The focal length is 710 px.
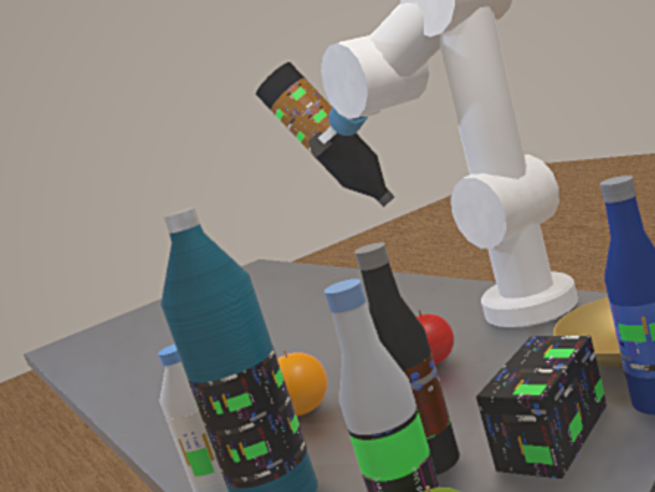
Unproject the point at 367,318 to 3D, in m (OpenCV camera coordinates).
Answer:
(0.032, 0.058, 0.569)

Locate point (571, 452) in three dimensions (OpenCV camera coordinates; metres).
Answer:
(0.224, 0.191, 0.639)

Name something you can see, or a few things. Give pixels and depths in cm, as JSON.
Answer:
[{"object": "bottle", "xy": [643, 308], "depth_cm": 64.2}, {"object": "box", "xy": [542, 405], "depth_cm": 60.7}]

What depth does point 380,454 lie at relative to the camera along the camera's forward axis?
570mm

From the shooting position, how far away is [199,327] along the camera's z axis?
672 mm

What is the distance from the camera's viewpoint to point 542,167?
0.99m

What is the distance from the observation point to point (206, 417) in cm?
70.4

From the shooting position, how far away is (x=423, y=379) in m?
0.68

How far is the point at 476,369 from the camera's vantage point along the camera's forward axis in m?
0.90

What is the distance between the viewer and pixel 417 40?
94.7 centimetres

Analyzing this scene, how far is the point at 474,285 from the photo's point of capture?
48.53 inches
